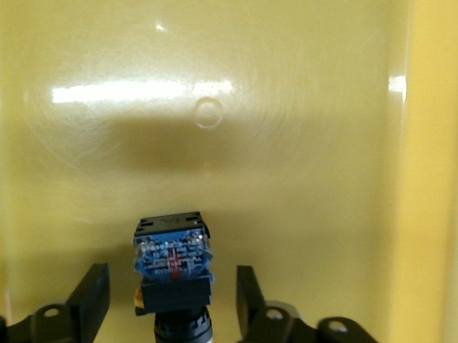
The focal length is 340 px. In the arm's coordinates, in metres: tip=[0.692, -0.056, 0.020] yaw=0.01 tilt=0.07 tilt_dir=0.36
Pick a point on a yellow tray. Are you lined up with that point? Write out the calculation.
Yellow tray: at (276, 93)
Spot straight below the gripper: (174, 282)
Error right in the image ≈ 0.056 m
Error up in the image ≈ 0.092 m
Image right, in the arm's axes = (cos(yaw), sin(yaw)) = (cos(0.01), sin(0.01)) = (1.000, 0.010)
Image up, in the arm's axes = (-sin(yaw), cos(yaw)) = (-0.010, 1.000)
Move = error right * image right + error up * image up = 0.056 * (1.000, 0.010) + 0.092 * (-0.010, 1.000) = (0.055, 0.093) m
New position = tip + move = (0.692, -0.056) + (0.055, 0.093) = (0.747, 0.037) m
Length of the move = sqrt(0.055^2 + 0.093^2) = 0.108 m
Lined up (within 0.02 m)? 0.108 >= 0.02, so no
